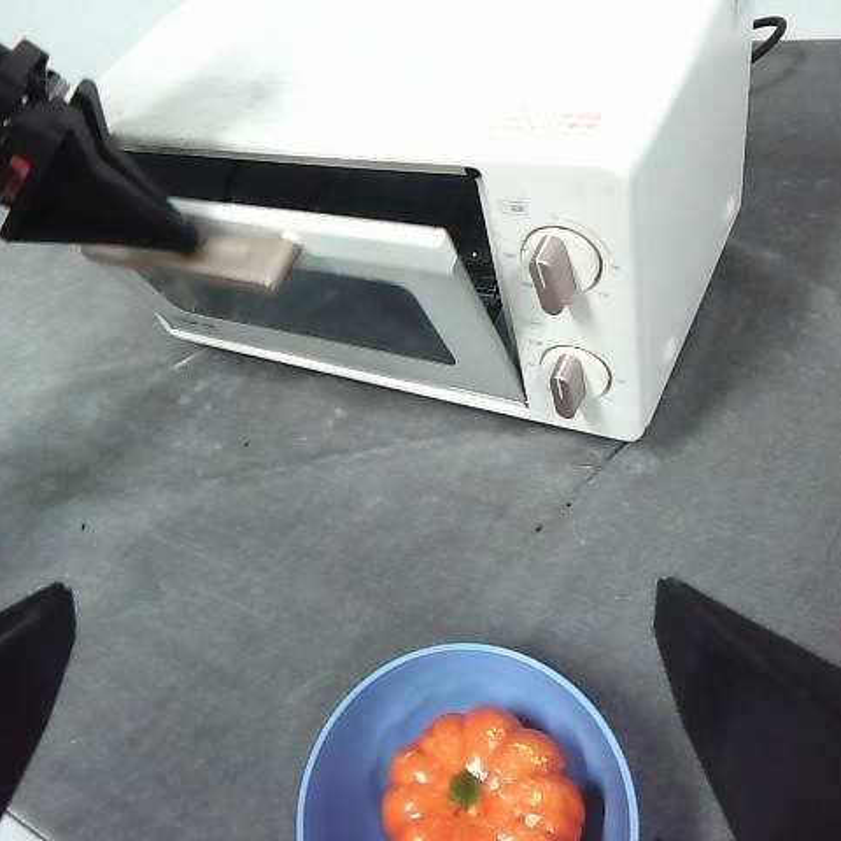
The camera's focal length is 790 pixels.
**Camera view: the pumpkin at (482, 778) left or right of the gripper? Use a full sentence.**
Relative to my fingers, the pumpkin at (482, 778) is on my right.

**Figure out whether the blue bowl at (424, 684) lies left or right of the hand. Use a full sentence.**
To bring the tool in line with the blue bowl at (424, 684), nudge it right.

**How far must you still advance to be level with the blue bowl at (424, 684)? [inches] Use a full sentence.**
The gripper's remaining advance to be level with the blue bowl at (424, 684) is 7.6in.

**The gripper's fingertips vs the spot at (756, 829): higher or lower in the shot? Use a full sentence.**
The gripper's fingertips are higher in the shot.

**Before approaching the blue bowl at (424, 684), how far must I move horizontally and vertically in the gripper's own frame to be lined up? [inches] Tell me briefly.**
The gripper should go 1.1in right and 6.9in down.

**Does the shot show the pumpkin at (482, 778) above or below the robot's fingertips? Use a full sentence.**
The pumpkin at (482, 778) appears below the robot's fingertips in the shot.

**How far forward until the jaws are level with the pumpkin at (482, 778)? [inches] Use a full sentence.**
Depth-wise, along the approach, the pumpkin at (482, 778) lies in front of the fingers by 5.4in.

